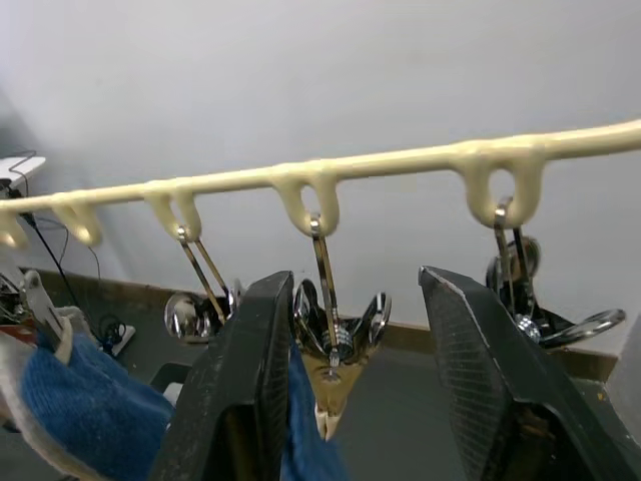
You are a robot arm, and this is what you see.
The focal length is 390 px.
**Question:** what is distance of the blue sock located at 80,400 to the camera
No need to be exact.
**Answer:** 7 inches

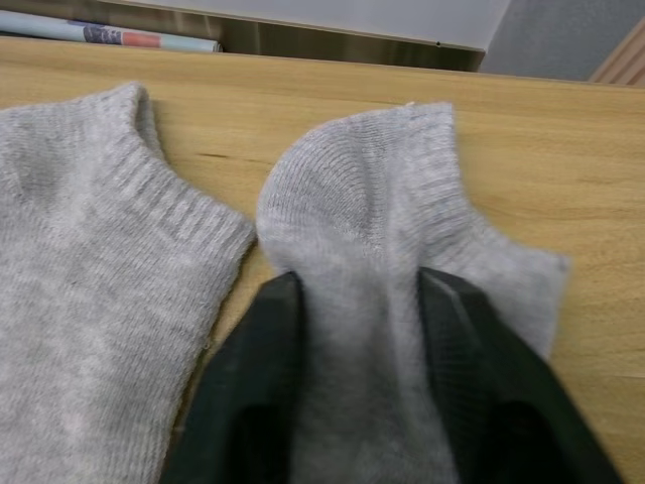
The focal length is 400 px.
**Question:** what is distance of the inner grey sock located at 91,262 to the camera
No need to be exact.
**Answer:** 4 inches

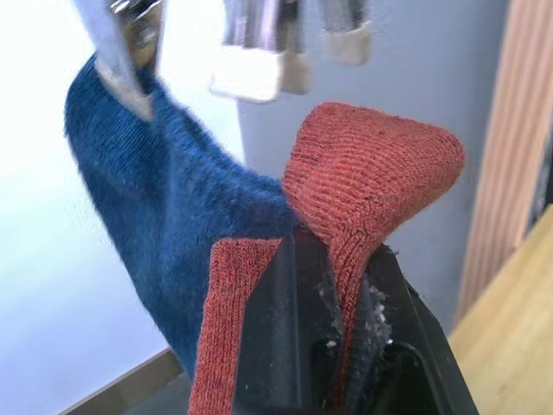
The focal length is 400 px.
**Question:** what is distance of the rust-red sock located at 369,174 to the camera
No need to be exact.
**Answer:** 3 inches

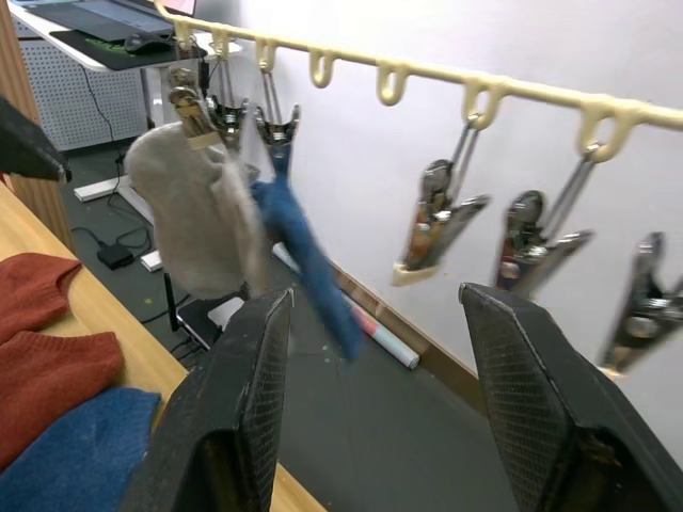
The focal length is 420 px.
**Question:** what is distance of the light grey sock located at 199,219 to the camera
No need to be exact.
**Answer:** 13 inches

